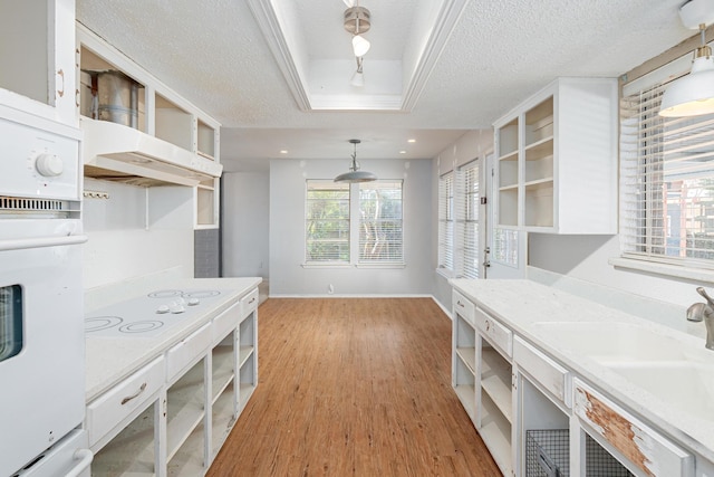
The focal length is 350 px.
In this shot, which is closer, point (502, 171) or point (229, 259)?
point (502, 171)

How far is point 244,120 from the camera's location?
3.11 meters

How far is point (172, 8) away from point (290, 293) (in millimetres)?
5283

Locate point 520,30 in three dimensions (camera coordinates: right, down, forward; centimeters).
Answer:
(75, -96, 162)

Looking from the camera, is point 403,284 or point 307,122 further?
point 403,284

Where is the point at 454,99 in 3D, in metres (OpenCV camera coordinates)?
(0.71, -1.01, 2.57)

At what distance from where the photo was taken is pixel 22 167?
2.41 feet

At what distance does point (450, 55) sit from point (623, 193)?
1309 millimetres

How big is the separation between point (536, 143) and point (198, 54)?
2.13 m

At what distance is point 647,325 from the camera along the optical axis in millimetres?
1664

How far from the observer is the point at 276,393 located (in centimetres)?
282

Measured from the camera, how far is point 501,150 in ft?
10.0

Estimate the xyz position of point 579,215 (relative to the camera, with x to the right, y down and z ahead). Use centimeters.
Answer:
(134, -14, 212)

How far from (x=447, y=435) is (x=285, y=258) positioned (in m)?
4.60

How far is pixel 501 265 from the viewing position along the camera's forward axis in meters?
3.50

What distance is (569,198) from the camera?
212 centimetres

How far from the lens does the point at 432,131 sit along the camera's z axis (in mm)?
4230

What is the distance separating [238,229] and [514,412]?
7.20 m

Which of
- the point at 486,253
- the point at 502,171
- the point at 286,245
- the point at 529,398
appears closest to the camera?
the point at 529,398

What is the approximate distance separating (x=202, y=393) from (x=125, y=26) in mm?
1918

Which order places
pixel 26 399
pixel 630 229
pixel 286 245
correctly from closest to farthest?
pixel 26 399 < pixel 630 229 < pixel 286 245

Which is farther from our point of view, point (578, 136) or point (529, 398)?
point (578, 136)

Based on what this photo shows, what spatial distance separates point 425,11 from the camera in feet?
6.35
